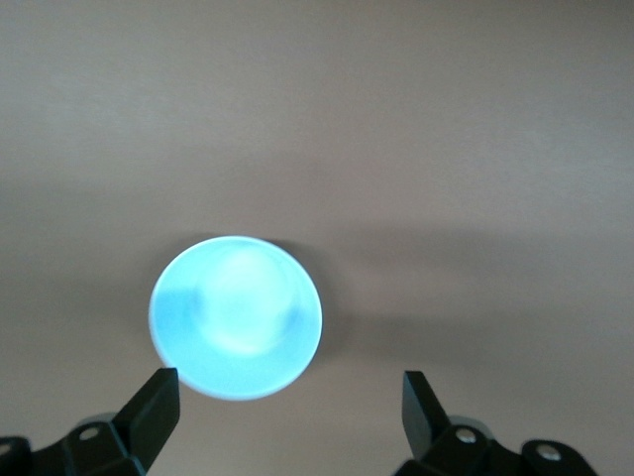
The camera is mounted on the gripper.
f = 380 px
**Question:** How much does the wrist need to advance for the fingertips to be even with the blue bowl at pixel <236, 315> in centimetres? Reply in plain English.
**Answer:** The forward offset of the blue bowl at pixel <236, 315> from the gripper's fingertips along the gripper's pointing direction is 14.4 cm.

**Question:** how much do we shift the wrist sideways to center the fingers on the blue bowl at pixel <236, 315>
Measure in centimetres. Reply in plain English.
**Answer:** To be in line with the blue bowl at pixel <236, 315>, the fingertips should slide 5.5 cm left.

